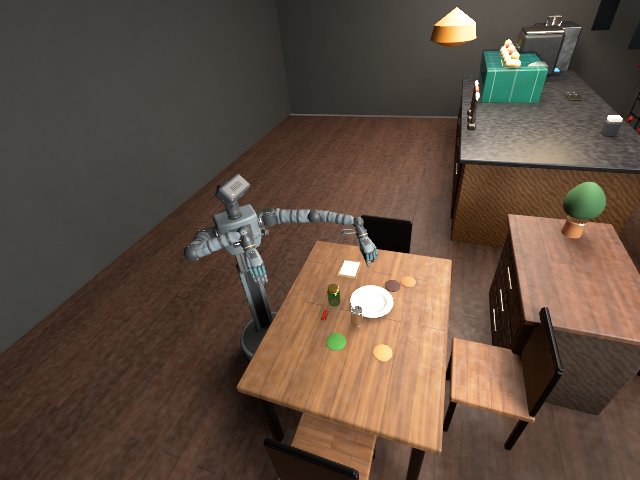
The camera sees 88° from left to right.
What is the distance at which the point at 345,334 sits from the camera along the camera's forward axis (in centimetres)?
187.6

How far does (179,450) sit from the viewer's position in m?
2.17

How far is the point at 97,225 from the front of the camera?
3612mm

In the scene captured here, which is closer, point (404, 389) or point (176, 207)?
point (404, 389)

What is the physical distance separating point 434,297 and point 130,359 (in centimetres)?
248.6

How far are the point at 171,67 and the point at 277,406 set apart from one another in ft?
13.91

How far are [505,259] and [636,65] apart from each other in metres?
5.49

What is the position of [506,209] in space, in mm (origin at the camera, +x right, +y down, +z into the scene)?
(1795, -294, 3180)

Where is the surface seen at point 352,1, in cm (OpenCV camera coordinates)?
(59.3, -435.4, 603.1)

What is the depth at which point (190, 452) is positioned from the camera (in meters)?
2.15

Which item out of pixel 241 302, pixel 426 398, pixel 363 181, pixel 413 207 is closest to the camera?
pixel 426 398

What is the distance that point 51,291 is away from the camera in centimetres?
325.5

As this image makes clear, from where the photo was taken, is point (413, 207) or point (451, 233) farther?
point (413, 207)

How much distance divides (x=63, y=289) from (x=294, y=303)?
2758mm

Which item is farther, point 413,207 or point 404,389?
point 413,207

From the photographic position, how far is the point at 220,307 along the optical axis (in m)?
3.13

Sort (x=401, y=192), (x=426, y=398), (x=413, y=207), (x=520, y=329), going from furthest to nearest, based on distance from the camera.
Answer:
(x=401, y=192)
(x=413, y=207)
(x=520, y=329)
(x=426, y=398)

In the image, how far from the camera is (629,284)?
6.200ft

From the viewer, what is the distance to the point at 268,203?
4.58 m

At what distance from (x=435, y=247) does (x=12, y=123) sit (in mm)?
4042

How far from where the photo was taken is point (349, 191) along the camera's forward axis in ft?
15.23

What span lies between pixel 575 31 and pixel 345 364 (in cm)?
580.1

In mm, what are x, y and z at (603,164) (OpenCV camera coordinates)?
(2257, -601, 2630)
